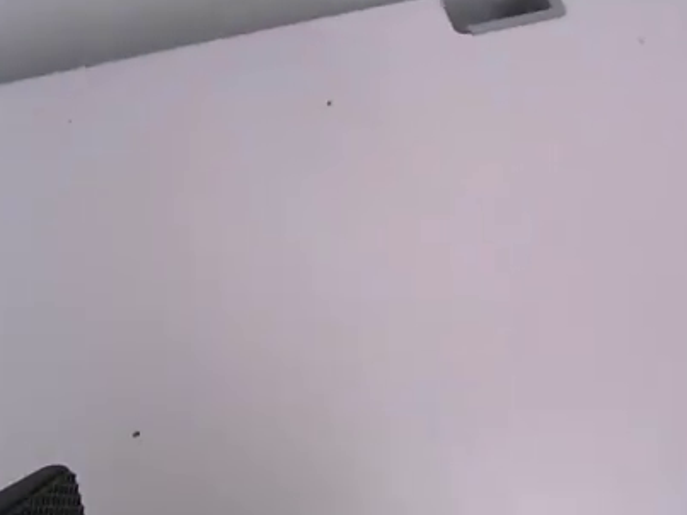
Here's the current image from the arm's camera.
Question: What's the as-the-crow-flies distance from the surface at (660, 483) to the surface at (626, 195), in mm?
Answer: 135 millimetres

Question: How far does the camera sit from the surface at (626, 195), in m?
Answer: 0.316 metres

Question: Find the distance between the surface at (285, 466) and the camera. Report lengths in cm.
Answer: 26.5 centimetres

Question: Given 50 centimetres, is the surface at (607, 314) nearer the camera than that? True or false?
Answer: True

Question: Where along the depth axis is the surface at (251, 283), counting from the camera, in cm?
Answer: 29.3 centimetres

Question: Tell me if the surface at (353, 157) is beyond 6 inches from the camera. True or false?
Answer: True

